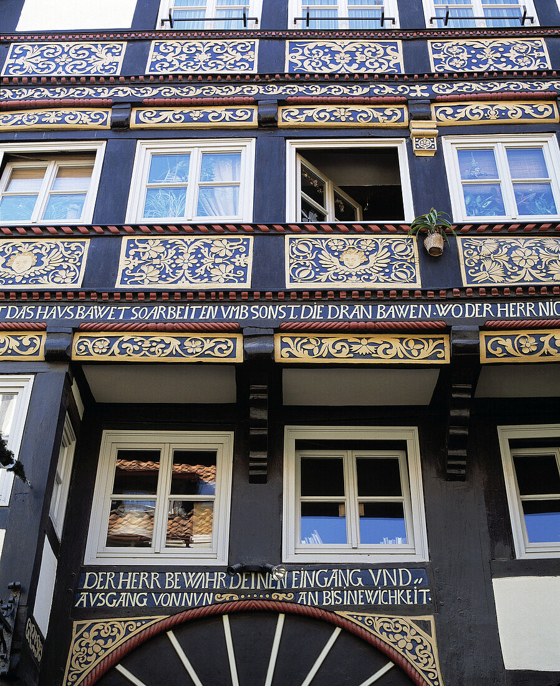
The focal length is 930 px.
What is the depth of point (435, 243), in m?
10.203
